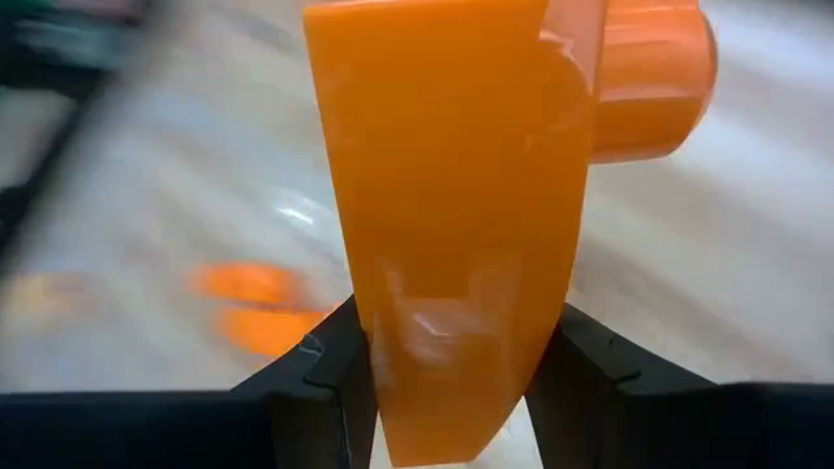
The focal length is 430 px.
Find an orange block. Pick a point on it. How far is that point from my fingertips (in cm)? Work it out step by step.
Where the fingertips would meet: pixel (457, 303), depth ≈ 10.9 cm
Orange block: pixel (448, 196), depth ≈ 6.6 cm
Ahead = object depth - fingertip depth = 6.6 - 10.9 = -4.3 cm
Right of the fingertips ≈ -0.5 cm
Down from the fingertips ≈ -2.4 cm
Straight-line distance = √(ahead² + right² + down²) = √((-4.3)² + (-0.5)² + (-2.4)²) = 4.9 cm
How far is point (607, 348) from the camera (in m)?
0.070
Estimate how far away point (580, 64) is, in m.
0.059
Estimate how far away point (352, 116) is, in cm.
6.1
